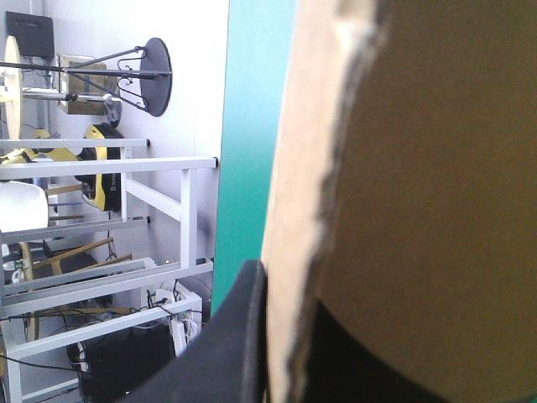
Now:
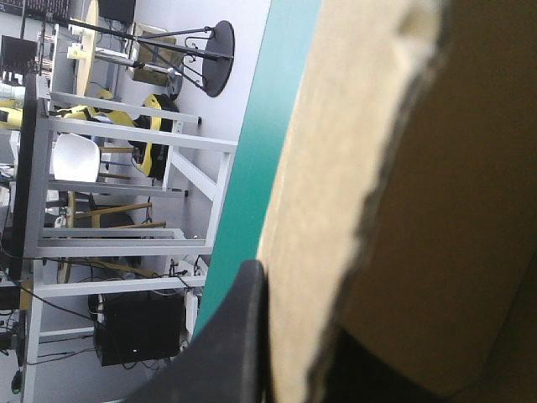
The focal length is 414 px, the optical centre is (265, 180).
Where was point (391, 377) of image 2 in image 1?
on the gripper
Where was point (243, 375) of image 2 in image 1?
on the gripper
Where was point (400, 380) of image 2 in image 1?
on the gripper
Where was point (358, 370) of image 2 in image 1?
on the gripper
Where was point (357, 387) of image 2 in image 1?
on the gripper
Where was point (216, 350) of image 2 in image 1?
on the gripper
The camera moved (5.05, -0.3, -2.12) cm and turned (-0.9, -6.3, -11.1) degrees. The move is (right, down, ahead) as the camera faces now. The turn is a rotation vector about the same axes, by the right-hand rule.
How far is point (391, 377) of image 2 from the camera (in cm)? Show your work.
Match in image 1: it moves with the camera, so can't triangulate
Estimated depth ≈ 6.3 cm
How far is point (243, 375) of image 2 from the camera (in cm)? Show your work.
Match in image 1: it moves with the camera, so can't triangulate
Estimated depth ≈ 6.5 cm
